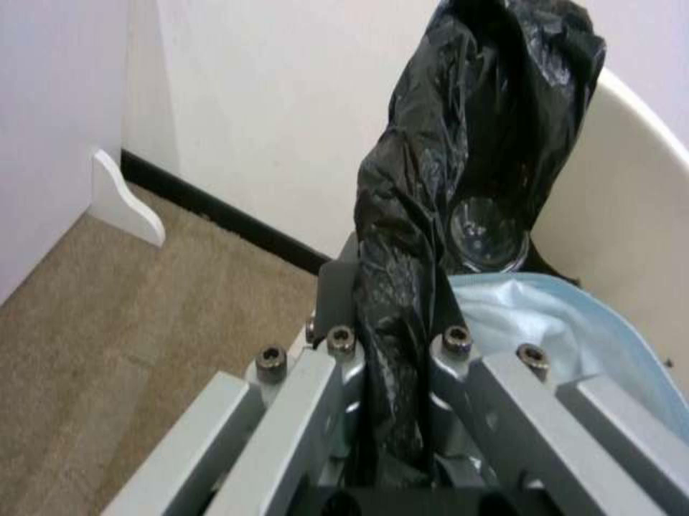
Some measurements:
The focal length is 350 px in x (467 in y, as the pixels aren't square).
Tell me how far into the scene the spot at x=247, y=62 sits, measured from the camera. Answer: 0.647 m
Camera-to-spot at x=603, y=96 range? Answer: 0.181 m
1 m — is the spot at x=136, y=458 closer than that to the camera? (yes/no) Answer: Yes
